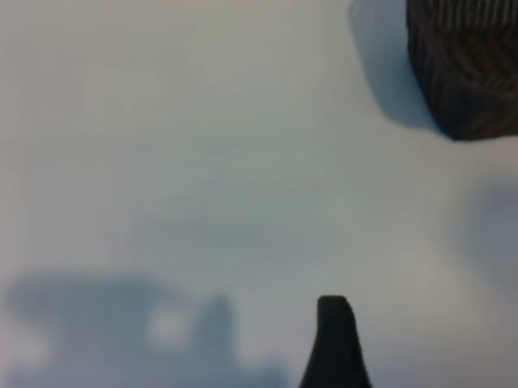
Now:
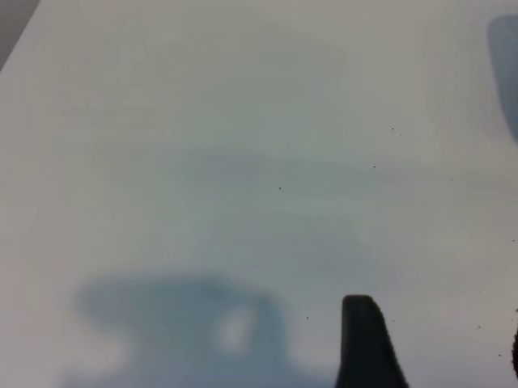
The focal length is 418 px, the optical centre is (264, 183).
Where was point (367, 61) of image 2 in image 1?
[257, 61]
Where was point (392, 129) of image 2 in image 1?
[289, 122]
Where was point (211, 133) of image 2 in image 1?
[127, 156]
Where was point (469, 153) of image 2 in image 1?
[354, 133]
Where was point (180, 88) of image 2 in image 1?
[86, 116]
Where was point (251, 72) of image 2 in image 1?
[153, 88]
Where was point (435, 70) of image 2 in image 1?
[318, 60]
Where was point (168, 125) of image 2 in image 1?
[83, 155]
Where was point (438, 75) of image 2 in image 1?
[320, 65]
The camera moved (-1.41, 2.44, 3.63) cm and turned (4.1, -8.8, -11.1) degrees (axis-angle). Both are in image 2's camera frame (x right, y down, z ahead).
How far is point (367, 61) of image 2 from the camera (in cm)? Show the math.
Same point in image 1: (257, 61)
Lens distortion: small
Corrected for the turn = (257, 61) rotated by (-4.1, 8.8, 11.1) degrees = (342, 98)
Parallax in y = 98 - 61 = 37 px
Pixels from centre = 98 - 183 = -85 px
Depth = (focal length * move down - pixels from centre * move ahead) / parallax = (418 * 2.44 - (-85) * 3.63) / 37 = (1019.92 - (-308.55)) / 37 = 1328.47 / 37 = 35.9 cm
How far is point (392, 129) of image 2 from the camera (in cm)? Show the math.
Same point in image 1: (289, 122)
Lens distortion: small
Corrected for the turn = (289, 122) rotated by (-4.1, 8.8, 11.1) degrees = (362, 163)
Parallax in y = 163 - 129 = 34 px
Pixels from centre = 163 - 183 = -20 px
Depth = (focal length * move down - pixels from centre * move ahead) / parallax = (418 * 2.44 - (-20) * 3.63) / 34 = (1019.92 - (-72.6)) / 34 = 1092.52 / 34 = 32.1 cm
